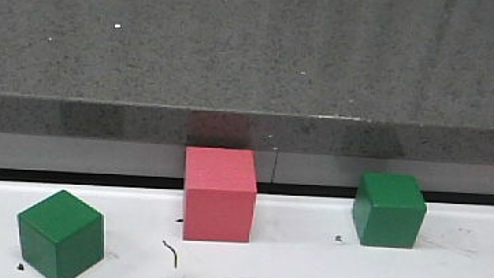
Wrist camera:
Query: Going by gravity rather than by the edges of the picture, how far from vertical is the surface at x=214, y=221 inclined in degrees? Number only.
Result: 3
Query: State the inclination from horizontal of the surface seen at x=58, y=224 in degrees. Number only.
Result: 1
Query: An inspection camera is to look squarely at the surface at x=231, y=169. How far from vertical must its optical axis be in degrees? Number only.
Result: 0
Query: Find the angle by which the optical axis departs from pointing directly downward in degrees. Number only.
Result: 56
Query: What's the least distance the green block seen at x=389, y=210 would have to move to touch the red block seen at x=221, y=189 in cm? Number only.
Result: 9.8
